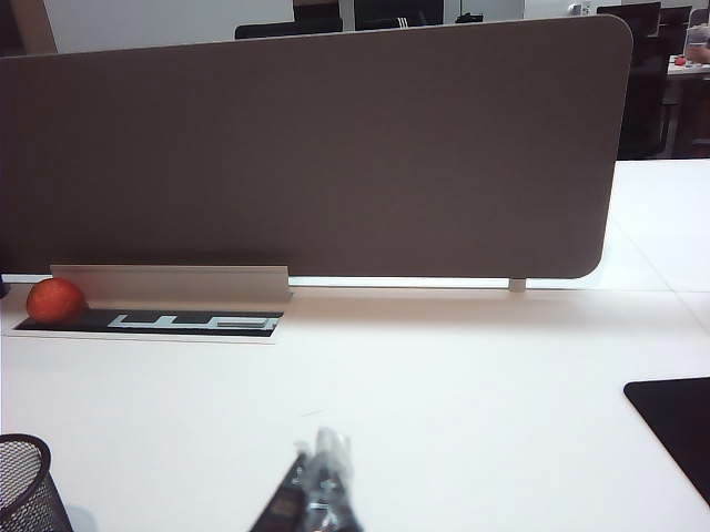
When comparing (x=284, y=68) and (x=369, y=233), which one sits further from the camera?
(x=369, y=233)

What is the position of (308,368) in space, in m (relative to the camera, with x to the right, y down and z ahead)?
(-0.059, 0.118, 0.571)

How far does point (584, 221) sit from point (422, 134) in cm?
23.4

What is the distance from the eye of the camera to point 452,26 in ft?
1.849

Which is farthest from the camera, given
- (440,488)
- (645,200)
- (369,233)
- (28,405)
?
(645,200)

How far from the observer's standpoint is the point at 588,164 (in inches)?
24.03

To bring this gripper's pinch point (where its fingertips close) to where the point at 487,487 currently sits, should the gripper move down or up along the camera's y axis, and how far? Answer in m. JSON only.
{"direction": "down", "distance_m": 0.143}

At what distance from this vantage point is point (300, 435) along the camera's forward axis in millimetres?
476

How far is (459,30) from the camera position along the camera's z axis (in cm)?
56.4

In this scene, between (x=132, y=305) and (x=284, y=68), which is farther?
(x=132, y=305)

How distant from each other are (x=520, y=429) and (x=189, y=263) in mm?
523

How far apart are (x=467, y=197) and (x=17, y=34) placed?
8.322 ft

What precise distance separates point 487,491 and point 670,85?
337.5 centimetres

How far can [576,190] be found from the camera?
62.7 cm

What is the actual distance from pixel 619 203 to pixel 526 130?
1.750 feet

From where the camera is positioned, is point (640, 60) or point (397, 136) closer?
point (397, 136)

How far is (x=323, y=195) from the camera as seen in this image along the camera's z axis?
67.7 cm

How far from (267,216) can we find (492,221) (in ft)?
0.999

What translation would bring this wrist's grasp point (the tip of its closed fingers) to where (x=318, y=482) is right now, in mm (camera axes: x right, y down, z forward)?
(-26, 145, 326)

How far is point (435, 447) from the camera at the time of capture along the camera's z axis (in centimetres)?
45.1

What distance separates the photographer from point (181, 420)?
505mm

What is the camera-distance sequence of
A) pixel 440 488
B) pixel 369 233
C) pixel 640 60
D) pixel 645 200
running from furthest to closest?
pixel 640 60
pixel 645 200
pixel 369 233
pixel 440 488

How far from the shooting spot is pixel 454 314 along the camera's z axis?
66.3 cm

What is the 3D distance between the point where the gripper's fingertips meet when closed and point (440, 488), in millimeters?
354

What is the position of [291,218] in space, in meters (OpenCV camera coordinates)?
(-0.098, -0.063, 0.700)

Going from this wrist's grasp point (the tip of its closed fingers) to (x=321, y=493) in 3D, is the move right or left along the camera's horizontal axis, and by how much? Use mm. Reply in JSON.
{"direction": "left", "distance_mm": 24}

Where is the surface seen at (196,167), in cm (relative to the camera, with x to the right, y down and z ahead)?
(-22.3, -13.1, 68.6)
